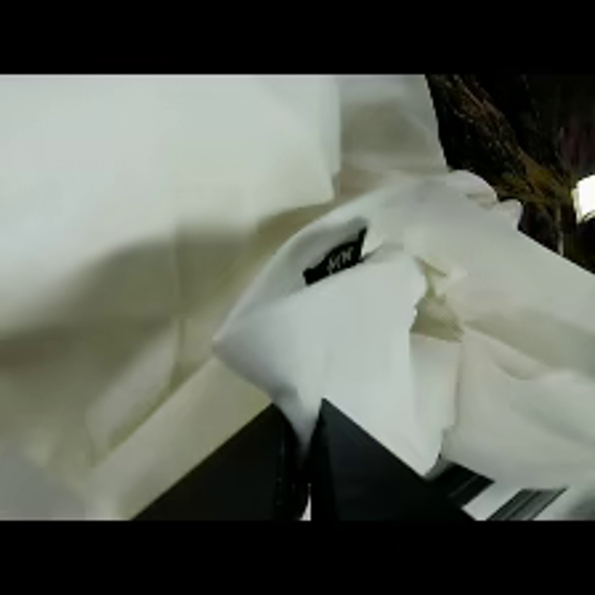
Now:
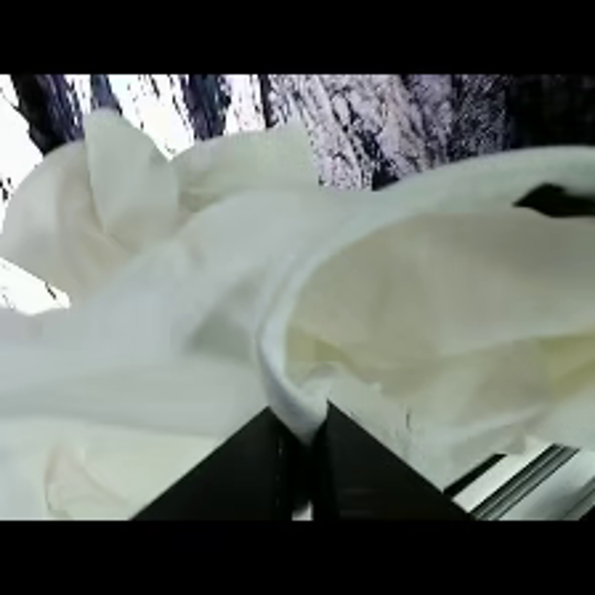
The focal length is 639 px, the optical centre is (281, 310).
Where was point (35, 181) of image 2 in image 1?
out of view
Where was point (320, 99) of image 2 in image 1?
out of view
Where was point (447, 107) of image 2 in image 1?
out of view
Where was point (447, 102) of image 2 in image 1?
out of view
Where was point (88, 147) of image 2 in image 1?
out of view
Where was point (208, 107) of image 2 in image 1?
out of view
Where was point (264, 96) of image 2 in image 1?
out of view
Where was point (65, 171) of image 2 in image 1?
out of view
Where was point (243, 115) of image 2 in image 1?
out of view
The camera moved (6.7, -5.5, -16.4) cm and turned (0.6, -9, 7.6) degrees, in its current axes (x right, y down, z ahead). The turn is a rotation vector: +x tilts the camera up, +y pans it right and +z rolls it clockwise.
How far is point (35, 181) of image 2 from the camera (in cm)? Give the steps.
Same point in image 1: out of view, so can't triangulate
Depth ≈ 42.9 cm
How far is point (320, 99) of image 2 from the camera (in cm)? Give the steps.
Same point in image 1: out of view, so can't triangulate
Depth ≈ 52.0 cm
